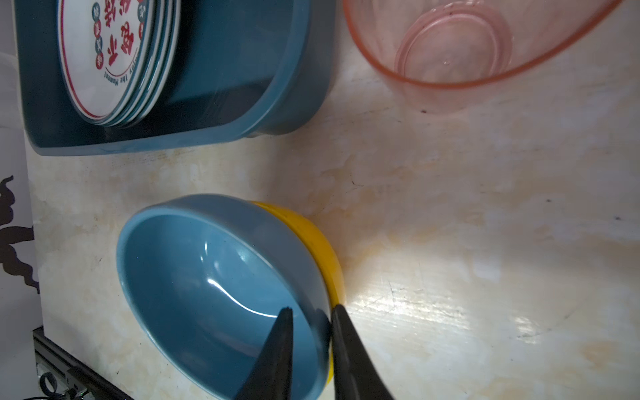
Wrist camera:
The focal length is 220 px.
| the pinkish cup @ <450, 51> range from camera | 12.7 centimetres |
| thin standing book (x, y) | no thin standing book in this image |
